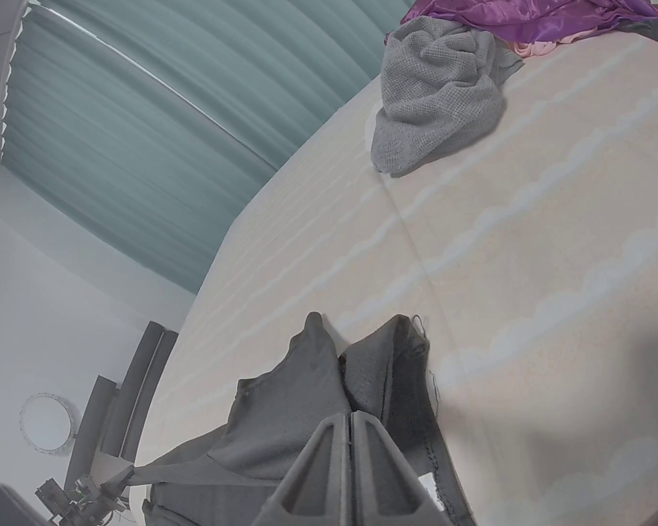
What distance separates pixel column 329, row 247 from the camera?
A. 0.17m
B. 0.31m
=> B. 0.31m
Under 0.1m from the camera, pixel column 293, row 390?
A. Yes
B. No
=> B. No
Between pixel column 120, row 185 and pixel column 211, row 385, which is at greater depth?
A. pixel column 120, row 185
B. pixel column 211, row 385
=> A. pixel column 120, row 185
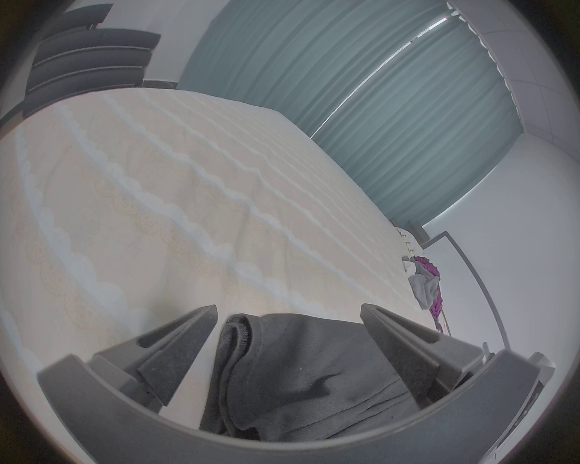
What distance separates pixel column 378, row 206 from the camera?
A. 0.84m
B. 1.59m
=> B. 1.59m
Under 0.57m from the camera, pixel column 349, row 161?
A. No
B. Yes
=> A. No
Between pixel column 349, row 333 and pixel column 292, row 211, which is at greater depth?
A. pixel column 349, row 333
B. pixel column 292, row 211
=> B. pixel column 292, row 211
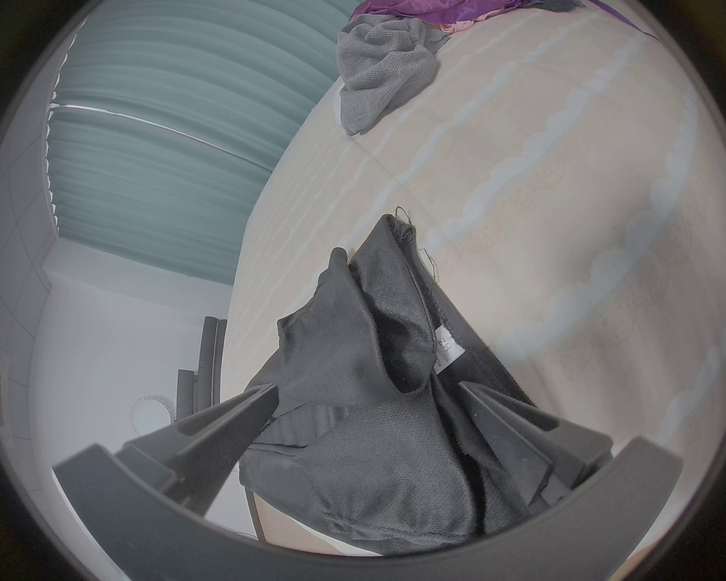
What distance separates pixel column 472, row 207 from the camera?
A. 0.11m
B. 0.07m
C. 0.05m
D. 0.15m
=> A. 0.11m
Under 4m from the camera, pixel column 225, row 253?
A. No
B. Yes
=> B. Yes
Between pixel column 376, row 146 and pixel column 504, row 154, which is at greater depth?
A. pixel column 504, row 154
B. pixel column 376, row 146
=> B. pixel column 376, row 146
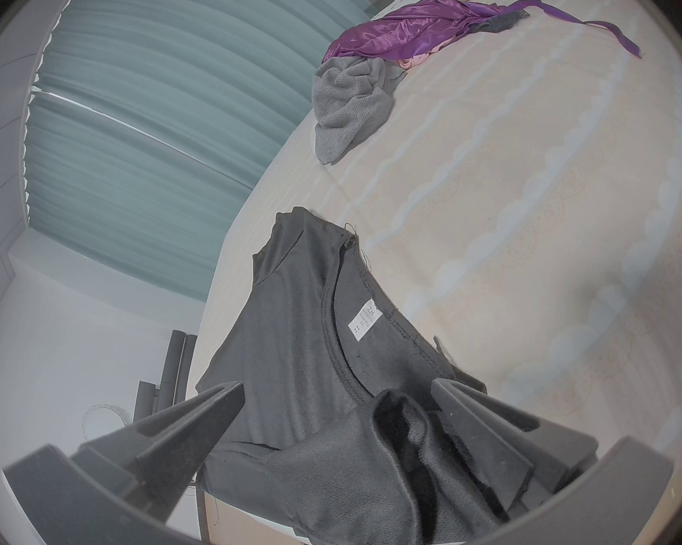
What distance separates pixel column 319, row 412 from the camera?
A. 0.15m
B. 0.08m
=> A. 0.15m
Under 0.5m from the camera, pixel column 371, row 181?
A. Yes
B. No
=> A. Yes
Between pixel column 300, row 402 and pixel column 442, row 328, which is at greater depth?
A. pixel column 300, row 402
B. pixel column 442, row 328
=> A. pixel column 300, row 402
